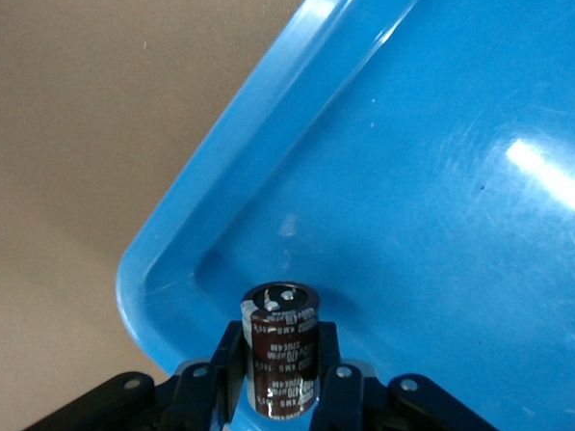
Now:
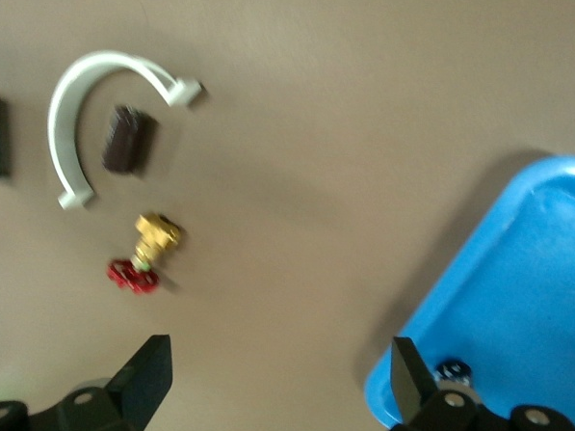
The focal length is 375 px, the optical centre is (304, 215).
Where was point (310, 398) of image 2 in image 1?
[62, 298]
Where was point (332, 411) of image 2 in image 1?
[95, 324]
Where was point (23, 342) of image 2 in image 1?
out of view
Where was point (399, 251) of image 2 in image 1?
[226, 14]
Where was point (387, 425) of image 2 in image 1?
[147, 352]
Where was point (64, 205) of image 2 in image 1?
out of view
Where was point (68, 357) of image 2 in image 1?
out of view
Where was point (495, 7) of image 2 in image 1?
out of view
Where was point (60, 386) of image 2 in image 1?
out of view
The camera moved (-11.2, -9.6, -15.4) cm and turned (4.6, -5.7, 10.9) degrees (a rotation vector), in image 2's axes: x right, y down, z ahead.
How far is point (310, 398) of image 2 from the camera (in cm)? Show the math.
Match in image 1: (62, 298)
Lens distortion: small
Without the rotation = (62, 298) rotated by (-4.6, 5.7, -10.9) degrees = (128, 365)
Disparity in x = 128 − 310 = -182 px
Pixels from centre = 128 − 304 = -176 px
Depth = (focal length × move right − pixels from centre × move ahead) ÷ disparity = (375 × (-11.2) − (-176) × (-15.4)) ÷ (-182) = (-4200 − 2710.4) ÷ (-182) = -6910.4 ÷ (-182) = 38.0 cm
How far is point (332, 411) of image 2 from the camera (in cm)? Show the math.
Match in image 1: (95, 324)
Lens distortion: small
Without the rotation = (95, 324) rotated by (-4.6, 5.7, -10.9) degrees = (162, 385)
Disparity in x = 162 − 332 = -170 px
Pixels from centre = 162 − 304 = -142 px
Depth = (focal length × move right − pixels from centre × move ahead) ÷ disparity = (375 × (-11.2) − (-142) × (-15.4)) ÷ (-170) = (-4200 − 2186.8) ÷ (-170) = -6386.8 ÷ (-170) = 37.6 cm
